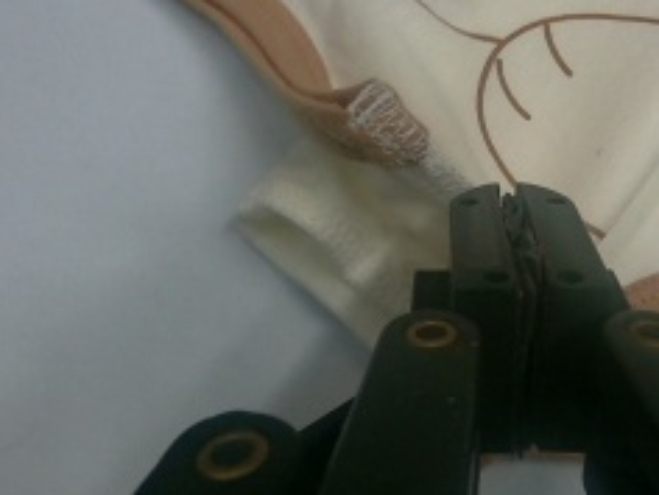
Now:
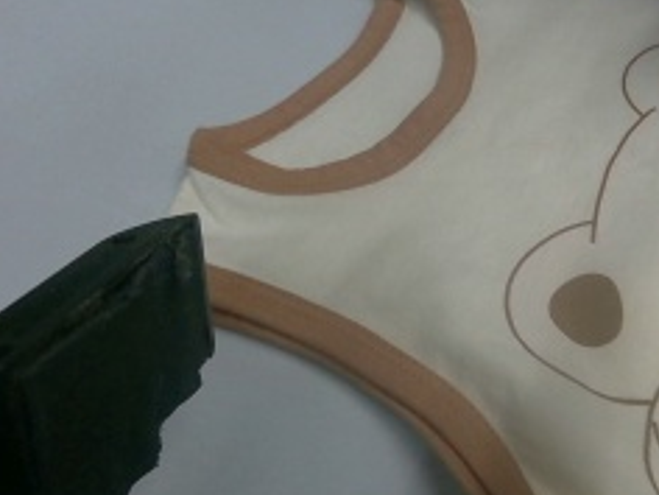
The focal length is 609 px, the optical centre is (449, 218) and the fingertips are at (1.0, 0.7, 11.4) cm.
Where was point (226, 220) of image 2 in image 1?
out of view
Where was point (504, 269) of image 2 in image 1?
out of view
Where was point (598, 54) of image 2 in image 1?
out of view
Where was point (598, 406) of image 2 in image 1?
[439, 31]
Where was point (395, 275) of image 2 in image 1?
out of view
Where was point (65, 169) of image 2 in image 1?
out of view
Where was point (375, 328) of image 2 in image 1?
out of view
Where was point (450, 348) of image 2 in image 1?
out of view
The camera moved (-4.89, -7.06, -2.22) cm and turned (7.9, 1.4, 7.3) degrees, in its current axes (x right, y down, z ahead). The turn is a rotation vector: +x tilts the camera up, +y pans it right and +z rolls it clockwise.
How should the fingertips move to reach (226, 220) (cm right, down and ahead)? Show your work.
In image 1: out of view, so can't triangulate
Depth ≈ 19.2 cm
Right of the camera = (x - centre x) · depth / focal length = (226 - 449) · 19.2 / 609 = -7.0 cm
Down from the camera = (y - centre y) · depth / focal length = (220 - 218) · 19.2 / 609 = 0.1 cm
Offset = (right, down, depth) - fingertips = (-7.0, 0.1, 19.2) - (1.0, 0.7, 11.4) = (-8.0, -0.6, 7.8) cm
If I closed now, would that point be between the fingertips? no
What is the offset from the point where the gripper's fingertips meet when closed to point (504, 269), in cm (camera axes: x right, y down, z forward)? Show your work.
In image 1: out of view, so can't triangulate
Depth ≈ 18.6 cm
Right of the camera = (x - centre x) · depth / focal length = (504 - 449) · 18.6 / 609 = 1.7 cm
Down from the camera = (y - centre y) · depth / focal length = (269 - 218) · 18.6 / 609 = 1.6 cm
Offset = (right, down, depth) - fingertips = (1.7, 1.6, 18.6) - (1.0, 0.7, 11.4) = (0.7, 0.9, 7.2) cm
If I closed now, would that point be between the fingertips? no
